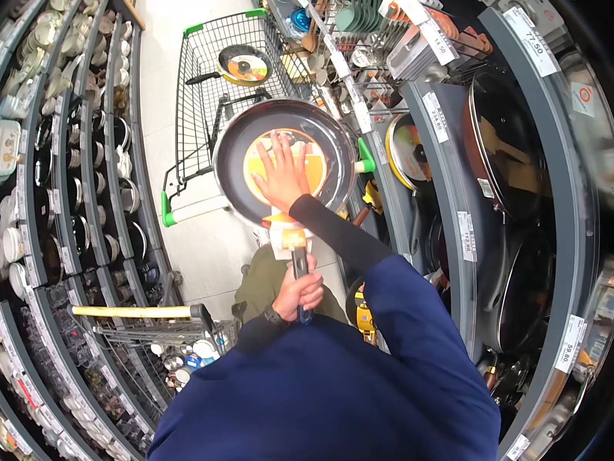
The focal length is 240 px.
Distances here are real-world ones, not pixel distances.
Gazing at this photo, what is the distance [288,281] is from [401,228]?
40.9 cm

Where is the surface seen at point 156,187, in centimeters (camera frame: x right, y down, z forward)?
(-101.6, -30.3, 136.3)

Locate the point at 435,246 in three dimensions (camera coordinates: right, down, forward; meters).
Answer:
(0.387, 0.045, 0.636)

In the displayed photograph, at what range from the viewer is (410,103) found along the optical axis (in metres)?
0.411

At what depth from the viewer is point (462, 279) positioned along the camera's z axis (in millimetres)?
421

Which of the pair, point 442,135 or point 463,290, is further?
point 463,290

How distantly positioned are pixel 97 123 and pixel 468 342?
193.3cm

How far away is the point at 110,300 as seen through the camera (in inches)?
29.56

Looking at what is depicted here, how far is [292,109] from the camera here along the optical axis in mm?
472

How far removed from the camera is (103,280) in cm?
73.9

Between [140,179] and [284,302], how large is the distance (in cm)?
141.2

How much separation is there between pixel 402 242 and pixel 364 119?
1.286 ft

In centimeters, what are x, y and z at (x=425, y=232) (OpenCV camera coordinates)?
(38.9, 0.5, 70.7)

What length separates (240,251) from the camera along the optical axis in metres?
1.452

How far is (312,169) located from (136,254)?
1.195 m

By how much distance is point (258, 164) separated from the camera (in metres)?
0.477

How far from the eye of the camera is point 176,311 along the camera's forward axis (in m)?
0.483

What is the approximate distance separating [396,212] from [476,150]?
0.362 m

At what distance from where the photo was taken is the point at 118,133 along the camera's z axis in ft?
3.518
